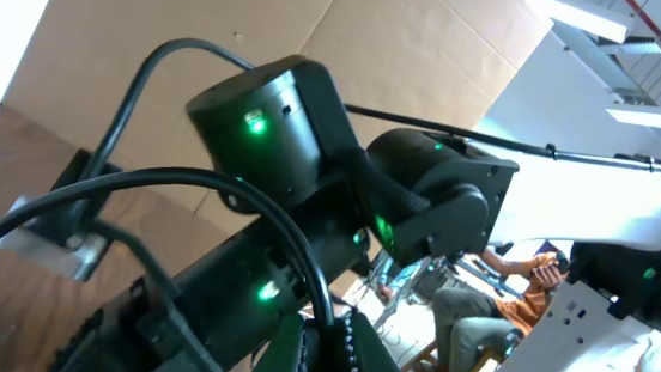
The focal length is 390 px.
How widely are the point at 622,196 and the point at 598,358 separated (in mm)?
153

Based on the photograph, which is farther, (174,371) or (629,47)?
(629,47)

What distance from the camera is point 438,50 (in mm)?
819

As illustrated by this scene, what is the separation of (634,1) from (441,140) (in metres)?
2.894

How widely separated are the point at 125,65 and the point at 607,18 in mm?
2233

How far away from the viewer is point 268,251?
197 mm

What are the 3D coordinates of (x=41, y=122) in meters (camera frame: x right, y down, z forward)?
(-0.567, -0.124, 0.755)

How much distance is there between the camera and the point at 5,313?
1.252 ft

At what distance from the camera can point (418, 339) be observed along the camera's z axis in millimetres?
3257

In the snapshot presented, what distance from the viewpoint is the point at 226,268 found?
0.630 ft

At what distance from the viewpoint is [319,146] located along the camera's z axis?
0.187m

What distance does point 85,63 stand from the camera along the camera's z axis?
0.736 meters

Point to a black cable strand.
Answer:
(323,304)

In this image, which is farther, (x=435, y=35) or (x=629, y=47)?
(x=629, y=47)

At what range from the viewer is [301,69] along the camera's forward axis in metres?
0.172

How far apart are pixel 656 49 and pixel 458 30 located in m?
2.604

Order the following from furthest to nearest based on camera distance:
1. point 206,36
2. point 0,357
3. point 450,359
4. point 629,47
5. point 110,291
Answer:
point 629,47, point 450,359, point 206,36, point 110,291, point 0,357

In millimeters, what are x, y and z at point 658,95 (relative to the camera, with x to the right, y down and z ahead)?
(2463, -684, 2935)
